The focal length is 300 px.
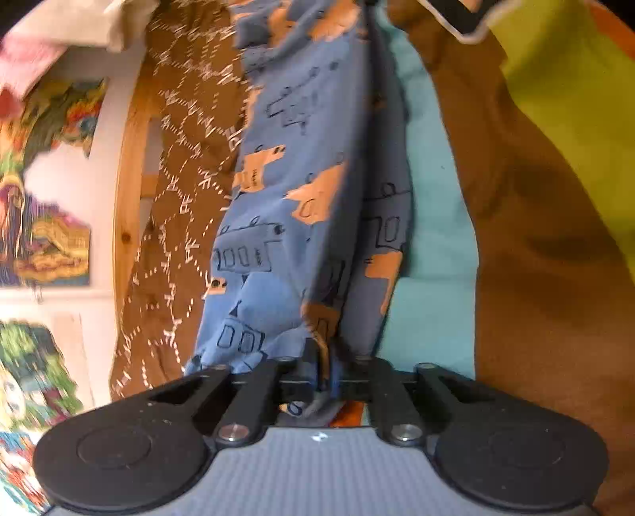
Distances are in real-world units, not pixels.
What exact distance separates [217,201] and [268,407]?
0.28 m

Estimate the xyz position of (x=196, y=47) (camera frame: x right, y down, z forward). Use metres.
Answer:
(-0.220, -0.399, 0.370)

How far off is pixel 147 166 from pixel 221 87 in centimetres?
30.4

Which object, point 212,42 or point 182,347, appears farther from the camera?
point 212,42

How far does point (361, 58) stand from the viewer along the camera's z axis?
0.15m

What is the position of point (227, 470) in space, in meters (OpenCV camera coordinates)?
(-0.018, 0.039, 0.047)

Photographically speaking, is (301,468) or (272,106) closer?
(301,468)

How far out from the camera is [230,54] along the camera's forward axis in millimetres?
291

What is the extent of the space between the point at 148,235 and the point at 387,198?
44.3cm

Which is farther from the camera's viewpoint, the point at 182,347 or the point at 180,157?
the point at 180,157

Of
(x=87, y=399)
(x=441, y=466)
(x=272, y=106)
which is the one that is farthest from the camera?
(x=87, y=399)

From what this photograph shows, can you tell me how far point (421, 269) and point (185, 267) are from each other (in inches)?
10.78

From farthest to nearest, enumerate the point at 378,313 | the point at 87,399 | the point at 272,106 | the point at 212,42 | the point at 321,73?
the point at 87,399, the point at 212,42, the point at 272,106, the point at 321,73, the point at 378,313

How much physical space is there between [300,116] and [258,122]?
0.07 m

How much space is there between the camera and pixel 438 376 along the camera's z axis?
0.08 m

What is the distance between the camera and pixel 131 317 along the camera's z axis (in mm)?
368

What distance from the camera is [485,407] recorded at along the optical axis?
6.2 centimetres

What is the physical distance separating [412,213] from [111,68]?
0.85 meters

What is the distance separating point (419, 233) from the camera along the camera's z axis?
0.13 metres

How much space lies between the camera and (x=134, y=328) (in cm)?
35.2

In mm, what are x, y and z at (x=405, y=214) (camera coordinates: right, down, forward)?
(40, -28, 135)

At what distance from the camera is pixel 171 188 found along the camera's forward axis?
0.44 metres

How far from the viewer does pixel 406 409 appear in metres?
0.07
